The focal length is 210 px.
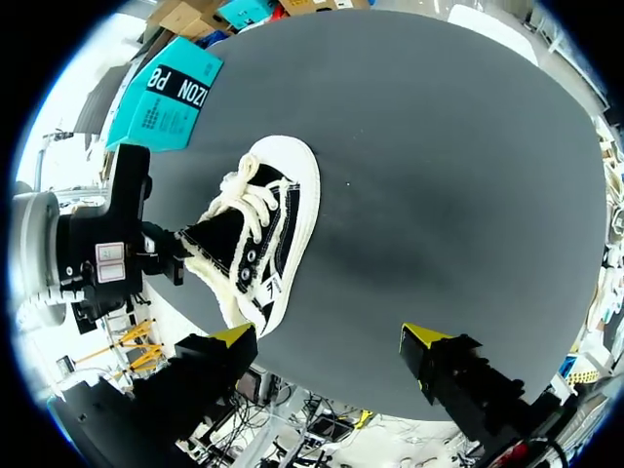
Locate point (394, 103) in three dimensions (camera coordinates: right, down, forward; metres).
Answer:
(0.085, -0.178, 0.197)

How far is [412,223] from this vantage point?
0.210m

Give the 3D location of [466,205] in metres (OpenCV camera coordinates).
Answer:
(0.159, -0.049, 0.188)

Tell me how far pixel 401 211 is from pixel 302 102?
19.8 cm

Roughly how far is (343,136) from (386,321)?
0.757 feet

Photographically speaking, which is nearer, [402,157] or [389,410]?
[402,157]

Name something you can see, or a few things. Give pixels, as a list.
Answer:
- teal box (165,93)
- shoe (263,234)

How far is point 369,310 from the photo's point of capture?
0.236 m

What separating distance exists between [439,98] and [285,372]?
18.08 inches

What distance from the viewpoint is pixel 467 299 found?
0.197 meters

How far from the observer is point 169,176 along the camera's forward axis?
33.6 centimetres

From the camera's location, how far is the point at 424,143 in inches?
7.64

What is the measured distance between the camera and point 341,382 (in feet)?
0.851

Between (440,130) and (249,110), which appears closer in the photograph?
(440,130)

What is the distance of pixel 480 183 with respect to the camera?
0.586ft

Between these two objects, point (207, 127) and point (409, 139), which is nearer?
point (409, 139)

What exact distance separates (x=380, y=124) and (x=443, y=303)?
22.5cm

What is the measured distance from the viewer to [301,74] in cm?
22.5
